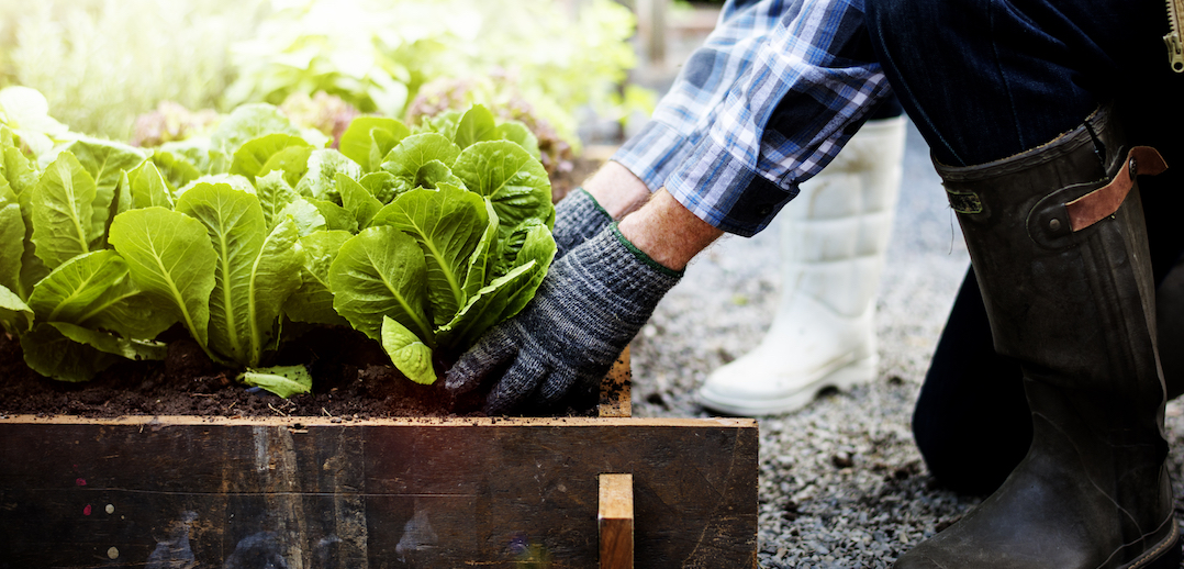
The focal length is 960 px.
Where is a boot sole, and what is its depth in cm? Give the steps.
Position in the image: (797, 397)
Endpoints: (700, 403), (878, 370)
Size in pixels = √((878 - 700)² + (403 - 370)²) = 181 px
True size ≈ 21.3 cm
Depth = focal length × true size / size in pixels = 960 × 21.3 / 181 = 113.0 cm
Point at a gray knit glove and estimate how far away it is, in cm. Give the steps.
Position in the image: (567, 325)
Endpoints: (458, 391), (650, 259)
Size in pixels = √((650 - 458)² + (391 - 259)²) = 233 px
True size ≈ 16.7 cm
Depth = focal length × true size / size in pixels = 960 × 16.7 / 233 = 68.8 cm
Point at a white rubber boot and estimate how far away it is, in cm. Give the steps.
Position in the image: (822, 282)
Endpoints: (768, 413), (897, 118)
Size in pixels = √((897 - 768)² + (413 - 118)²) = 322 px
True size ≈ 38.3 cm
Depth = focal length × true size / size in pixels = 960 × 38.3 / 322 = 114.2 cm
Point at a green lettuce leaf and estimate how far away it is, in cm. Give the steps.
Position in the image: (245, 270)
Endpoints: (229, 187), (257, 365)
Size in pixels = √((257 - 229)² + (365 - 187)²) = 180 px
True size ≈ 13.1 cm
Depth = focal length × true size / size in pixels = 960 × 13.1 / 180 = 69.9 cm
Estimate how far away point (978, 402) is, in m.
0.864
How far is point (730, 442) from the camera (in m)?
0.618
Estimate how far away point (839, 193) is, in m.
1.105
